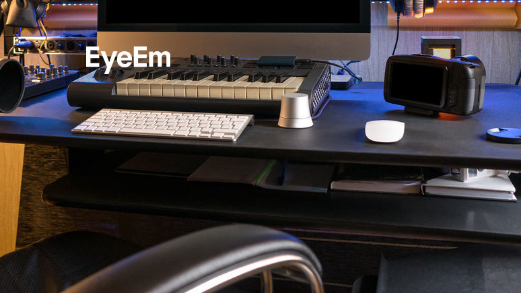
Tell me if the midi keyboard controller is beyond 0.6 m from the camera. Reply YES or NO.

YES

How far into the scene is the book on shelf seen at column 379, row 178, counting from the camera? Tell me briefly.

Roughly 1.24 m from the viewpoint.

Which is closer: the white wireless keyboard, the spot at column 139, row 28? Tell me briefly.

The white wireless keyboard is closer to the camera.

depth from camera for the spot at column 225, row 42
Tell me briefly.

The spot at column 225, row 42 sits about 1.45 m away.

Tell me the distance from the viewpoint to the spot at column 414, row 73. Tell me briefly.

Depth: 1.28 m.

